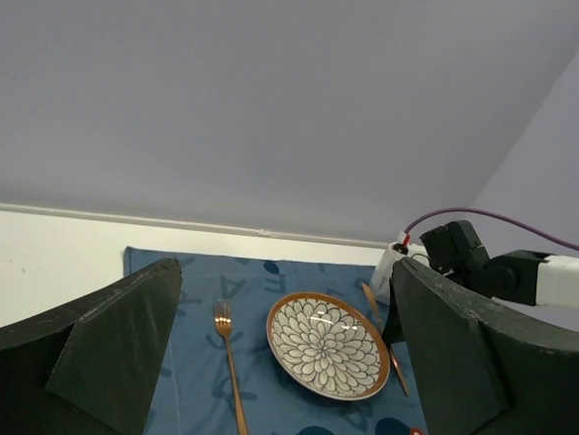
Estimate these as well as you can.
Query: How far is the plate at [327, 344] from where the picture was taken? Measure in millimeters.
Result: Approximately 625 mm.
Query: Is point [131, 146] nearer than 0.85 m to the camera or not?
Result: Yes
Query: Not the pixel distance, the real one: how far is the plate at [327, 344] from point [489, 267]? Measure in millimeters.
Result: That's roughly 277 mm.
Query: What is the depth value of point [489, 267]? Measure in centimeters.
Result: 49.4 cm, roughly.
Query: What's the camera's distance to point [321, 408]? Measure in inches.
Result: About 20.9 in.
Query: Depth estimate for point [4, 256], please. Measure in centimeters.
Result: Roughly 56.0 cm.
